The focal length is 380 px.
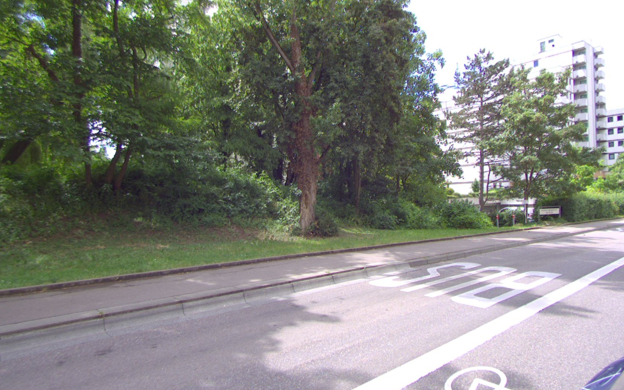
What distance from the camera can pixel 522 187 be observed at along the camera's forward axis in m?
26.7

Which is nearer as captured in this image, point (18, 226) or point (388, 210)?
point (18, 226)

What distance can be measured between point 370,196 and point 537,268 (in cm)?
1384

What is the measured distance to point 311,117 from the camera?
1247 centimetres

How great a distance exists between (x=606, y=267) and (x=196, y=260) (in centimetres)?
896

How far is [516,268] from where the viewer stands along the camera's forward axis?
8.81 meters

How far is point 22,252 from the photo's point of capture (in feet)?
28.4

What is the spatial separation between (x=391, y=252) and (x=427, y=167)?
49.3ft

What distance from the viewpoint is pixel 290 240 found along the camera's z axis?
37.4ft

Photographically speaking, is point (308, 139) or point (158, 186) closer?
point (308, 139)

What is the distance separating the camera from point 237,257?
818 centimetres

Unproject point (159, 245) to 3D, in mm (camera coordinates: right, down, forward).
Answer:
(-4159, 1333, 10202)

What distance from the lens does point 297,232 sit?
44.2 feet

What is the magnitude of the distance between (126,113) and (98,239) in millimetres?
3377

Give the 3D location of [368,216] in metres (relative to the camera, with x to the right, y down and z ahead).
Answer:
(2.74, 1.03, 19.15)

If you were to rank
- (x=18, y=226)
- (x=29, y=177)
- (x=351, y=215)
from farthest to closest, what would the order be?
(x=351, y=215) → (x=29, y=177) → (x=18, y=226)

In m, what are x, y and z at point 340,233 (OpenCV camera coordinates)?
(1.01, 1.34, 13.81)

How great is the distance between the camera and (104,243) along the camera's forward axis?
32.4ft

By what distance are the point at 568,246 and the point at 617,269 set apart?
15.2 feet

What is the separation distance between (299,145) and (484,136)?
70.7 feet

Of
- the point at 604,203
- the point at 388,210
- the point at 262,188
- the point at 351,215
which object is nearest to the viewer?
the point at 262,188

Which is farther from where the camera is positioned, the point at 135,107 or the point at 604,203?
the point at 604,203

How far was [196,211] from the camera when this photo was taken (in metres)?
13.4
